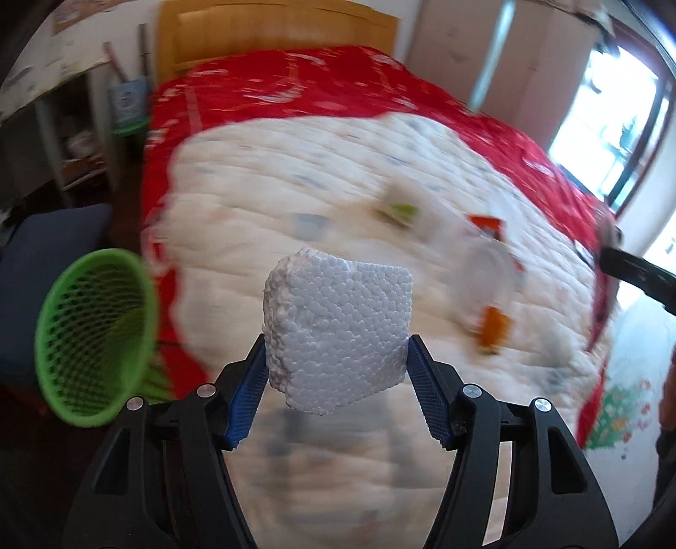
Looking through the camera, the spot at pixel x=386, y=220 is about 32.0 cm away.
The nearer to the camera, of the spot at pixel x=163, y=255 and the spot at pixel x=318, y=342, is the spot at pixel x=318, y=342.
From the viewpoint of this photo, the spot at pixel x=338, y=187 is 34.2 cm away.
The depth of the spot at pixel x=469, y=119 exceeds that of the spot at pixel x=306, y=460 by 91.5 cm.
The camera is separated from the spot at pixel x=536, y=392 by 18.5 cm.
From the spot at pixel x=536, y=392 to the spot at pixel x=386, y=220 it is 26.9 cm.
